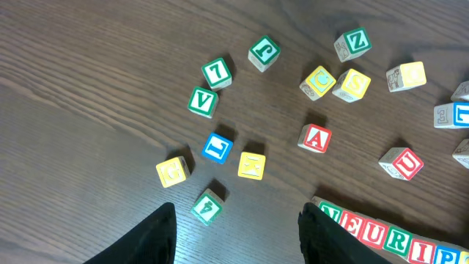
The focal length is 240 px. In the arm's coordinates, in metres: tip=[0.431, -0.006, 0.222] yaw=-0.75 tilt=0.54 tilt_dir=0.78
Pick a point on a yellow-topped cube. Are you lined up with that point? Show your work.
Yellow-topped cube: pixel (352, 84)
Spot straight below the gripper: (231, 171)
Offset right in the image: about 0.153 m
Offset up in the image: about 0.111 m
Image right, in the arm's axes = (cos(yaw), sin(yaw)) = (cos(-0.75), sin(-0.75)) = (0.732, -0.682)
Image up, in the arm's axes = (-sin(yaw), cos(yaw)) = (0.682, 0.732)
Move = offset right * image right + offset up * image up = 0.153 * (0.732, -0.682) + 0.111 * (0.682, 0.732) = (0.188, -0.023) m
New position = tip + move = (0.431, -0.006) + (0.188, -0.023) = (0.619, -0.029) m
Length of the move = sqrt(0.188^2 + (-0.023)^2) = 0.189 m
Lined up (within 0.02 m)? 0.189 >= 0.02, so no
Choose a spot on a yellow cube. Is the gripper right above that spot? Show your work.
Yellow cube: pixel (250, 169)
Spot straight below the gripper: (231, 171)
Offset right in the image: about 0.023 m
Offset up in the image: about 0.004 m
Image right, in the arm's axes = (cos(yaw), sin(yaw)) = (cos(-0.75), sin(-0.75)) = (0.732, -0.682)
Image up, in the arm's axes = (-sin(yaw), cos(yaw)) = (0.682, 0.732)
Move = offset right * image right + offset up * image up = 0.023 * (0.732, -0.682) + 0.004 * (0.682, 0.732) = (0.020, -0.013) m
New position = tip + move = (0.431, -0.006) + (0.020, -0.013) = (0.451, -0.019) m
Length of the move = sqrt(0.020^2 + (-0.013)^2) = 0.024 m
Lined up (within 0.02 m)? 0.024 >= 0.02, so no
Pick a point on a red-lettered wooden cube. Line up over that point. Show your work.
Red-lettered wooden cube: pixel (315, 136)
Spot straight below the gripper: (231, 171)
Offset right in the image: about 0.105 m
Offset up in the image: about 0.046 m
Image right, in the arm's axes = (cos(yaw), sin(yaw)) = (cos(-0.75), sin(-0.75)) = (0.732, -0.682)
Image up, in the arm's axes = (-sin(yaw), cos(yaw)) = (0.682, 0.732)
Move = offset right * image right + offset up * image up = 0.105 * (0.732, -0.682) + 0.046 * (0.682, 0.732) = (0.108, -0.038) m
New position = tip + move = (0.431, -0.006) + (0.108, -0.038) = (0.539, -0.044) m
Length of the move = sqrt(0.108^2 + (-0.038)^2) = 0.114 m
Lined up before the move (within 0.02 m)? 0.114 >= 0.02, so no
